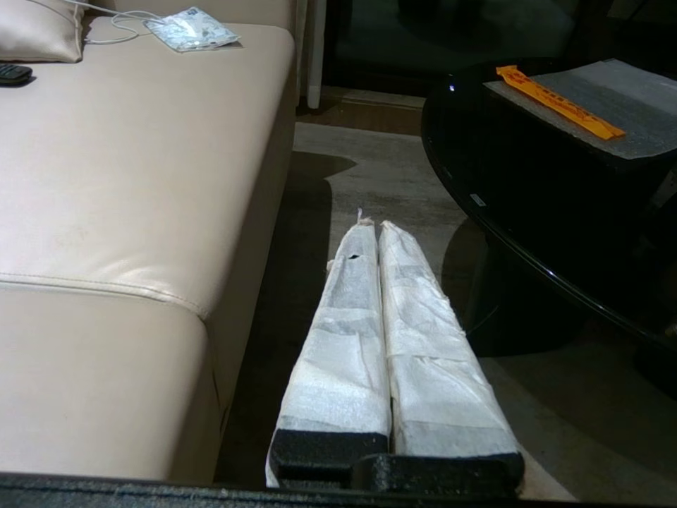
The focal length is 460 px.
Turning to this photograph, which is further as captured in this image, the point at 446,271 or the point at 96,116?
the point at 446,271

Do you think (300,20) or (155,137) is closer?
(155,137)

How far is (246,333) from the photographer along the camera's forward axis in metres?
0.64

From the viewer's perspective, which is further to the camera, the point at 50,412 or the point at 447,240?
the point at 447,240

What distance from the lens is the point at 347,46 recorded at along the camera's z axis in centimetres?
177.8

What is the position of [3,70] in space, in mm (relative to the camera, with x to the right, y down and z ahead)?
(-501, -275, 672)

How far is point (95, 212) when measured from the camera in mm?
492

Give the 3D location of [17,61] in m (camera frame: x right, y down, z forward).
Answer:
(-0.527, -0.316, 0.738)

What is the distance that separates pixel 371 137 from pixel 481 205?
108.0 cm

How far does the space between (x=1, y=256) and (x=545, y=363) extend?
942 mm

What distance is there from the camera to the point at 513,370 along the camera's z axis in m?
0.93

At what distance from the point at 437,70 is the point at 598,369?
132.0cm

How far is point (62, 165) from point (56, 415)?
342 mm

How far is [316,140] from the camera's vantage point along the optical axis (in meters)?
1.55

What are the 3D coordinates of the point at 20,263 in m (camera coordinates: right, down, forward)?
(-0.307, 0.009, 0.431)

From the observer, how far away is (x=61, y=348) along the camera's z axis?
365 mm

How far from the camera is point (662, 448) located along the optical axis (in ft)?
2.73

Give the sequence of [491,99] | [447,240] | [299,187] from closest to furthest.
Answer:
[491,99] → [447,240] → [299,187]

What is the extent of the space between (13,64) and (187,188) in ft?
1.34

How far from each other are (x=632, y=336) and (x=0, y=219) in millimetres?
652

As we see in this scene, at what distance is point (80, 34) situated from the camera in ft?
2.58

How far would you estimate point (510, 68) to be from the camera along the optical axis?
0.89m

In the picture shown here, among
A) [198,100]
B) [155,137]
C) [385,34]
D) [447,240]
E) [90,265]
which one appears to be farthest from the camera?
[385,34]
